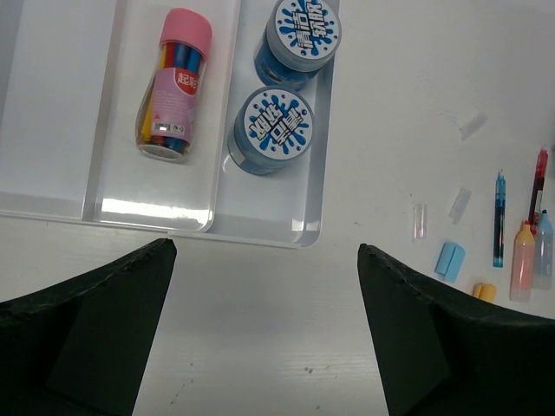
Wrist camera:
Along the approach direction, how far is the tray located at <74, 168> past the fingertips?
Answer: ~13.2 cm
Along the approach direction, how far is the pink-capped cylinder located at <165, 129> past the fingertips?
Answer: ~14.2 cm
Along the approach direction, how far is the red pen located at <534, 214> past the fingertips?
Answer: ~19.5 cm
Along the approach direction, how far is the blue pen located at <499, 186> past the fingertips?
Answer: ~21.6 cm
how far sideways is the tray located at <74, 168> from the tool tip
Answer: left 17.2 cm
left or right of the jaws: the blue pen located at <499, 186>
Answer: right
